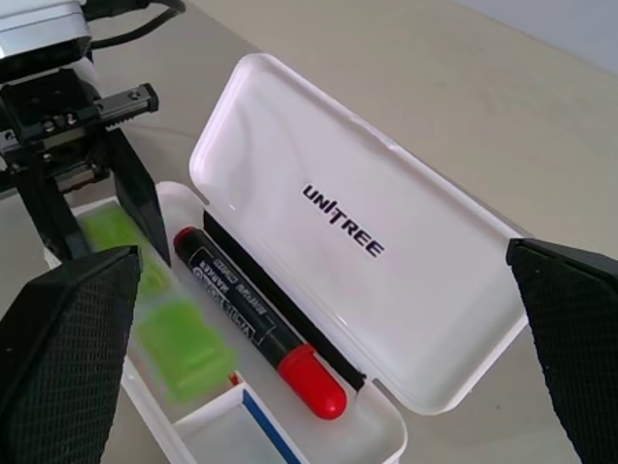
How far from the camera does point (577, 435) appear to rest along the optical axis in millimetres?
82

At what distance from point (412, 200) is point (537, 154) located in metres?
0.28

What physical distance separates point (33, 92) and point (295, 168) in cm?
12.6

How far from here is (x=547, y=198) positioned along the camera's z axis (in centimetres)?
42.1

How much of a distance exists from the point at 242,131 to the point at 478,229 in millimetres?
133

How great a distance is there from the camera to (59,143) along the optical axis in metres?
0.23

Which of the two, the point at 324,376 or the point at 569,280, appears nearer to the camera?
the point at 569,280

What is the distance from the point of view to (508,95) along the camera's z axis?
1.818 ft

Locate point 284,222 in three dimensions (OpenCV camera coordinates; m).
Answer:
(-0.013, -0.005, 0.280)

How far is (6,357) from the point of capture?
0.06m

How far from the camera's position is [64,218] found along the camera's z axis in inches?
9.27

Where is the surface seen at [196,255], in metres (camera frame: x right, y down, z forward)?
(-0.061, 0.012, 0.288)

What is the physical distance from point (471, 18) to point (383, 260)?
0.58 metres

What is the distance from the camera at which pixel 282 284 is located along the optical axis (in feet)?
0.92

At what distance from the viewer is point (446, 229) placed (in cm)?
23.9

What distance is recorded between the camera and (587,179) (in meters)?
0.45

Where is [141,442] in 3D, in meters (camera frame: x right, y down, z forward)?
(-0.070, 0.087, 0.223)

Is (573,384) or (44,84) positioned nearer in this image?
(573,384)

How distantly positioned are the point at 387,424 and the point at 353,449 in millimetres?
21

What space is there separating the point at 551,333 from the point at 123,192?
21.9 cm

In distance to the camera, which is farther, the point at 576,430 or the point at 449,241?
the point at 449,241
